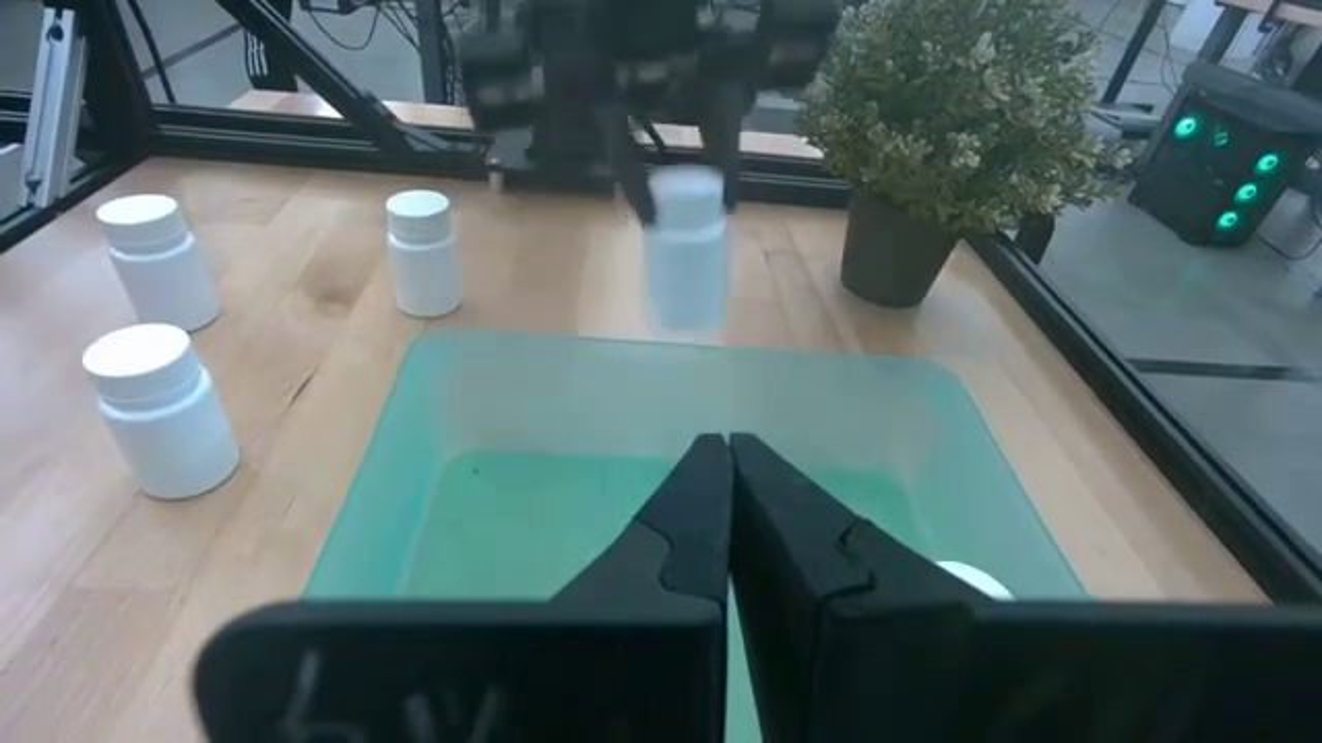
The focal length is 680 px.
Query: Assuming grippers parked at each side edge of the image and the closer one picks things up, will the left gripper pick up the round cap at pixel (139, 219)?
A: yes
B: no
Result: A
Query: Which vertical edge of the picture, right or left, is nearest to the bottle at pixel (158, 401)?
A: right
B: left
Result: B
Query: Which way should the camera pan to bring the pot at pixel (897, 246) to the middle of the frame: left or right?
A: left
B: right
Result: B
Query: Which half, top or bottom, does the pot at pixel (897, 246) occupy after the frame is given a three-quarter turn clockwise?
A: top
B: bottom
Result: A
